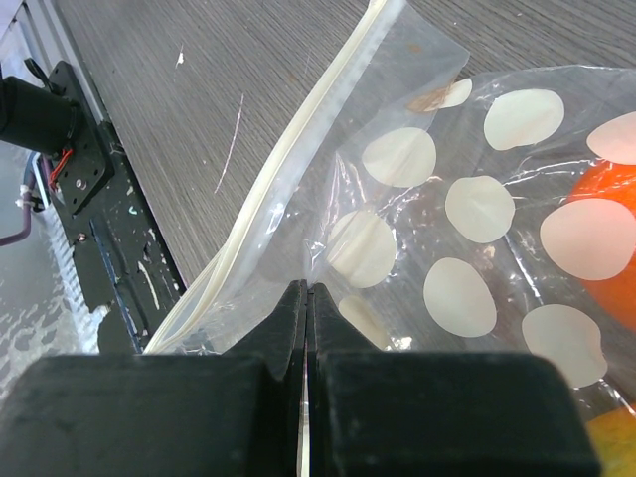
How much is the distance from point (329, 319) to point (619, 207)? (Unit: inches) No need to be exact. roughly 5 in
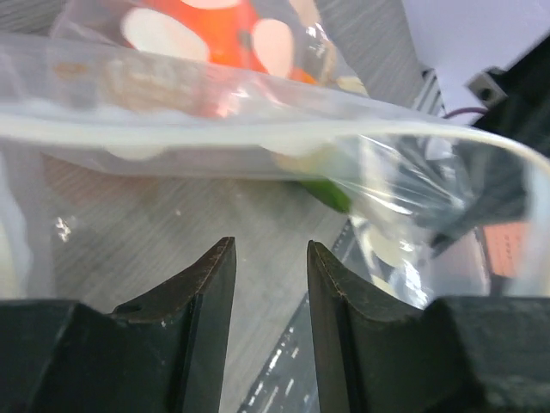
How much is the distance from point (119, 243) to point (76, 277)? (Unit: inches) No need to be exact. roughly 1 in
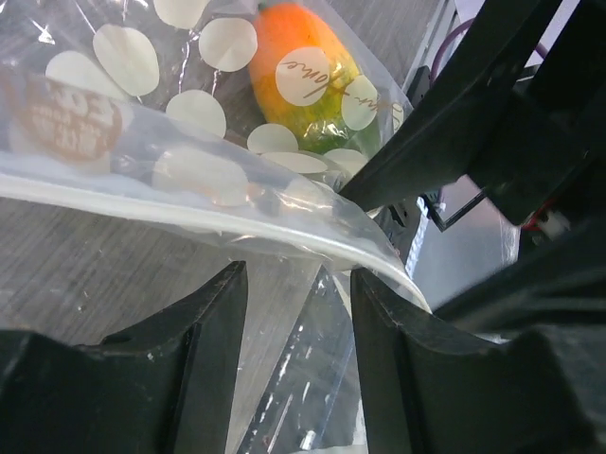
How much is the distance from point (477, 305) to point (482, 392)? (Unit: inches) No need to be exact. roughly 3 in
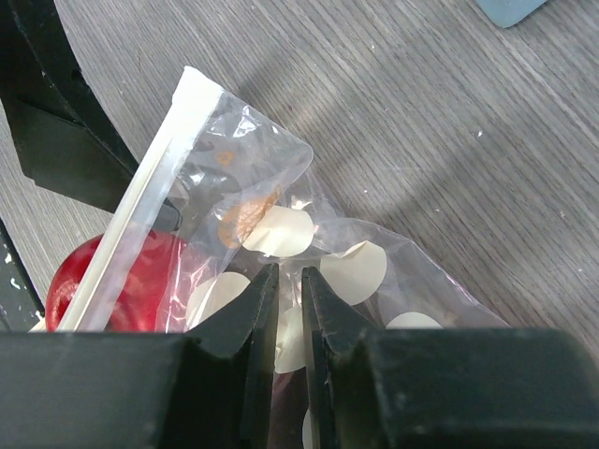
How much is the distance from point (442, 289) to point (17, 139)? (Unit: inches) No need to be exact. roughly 8 in
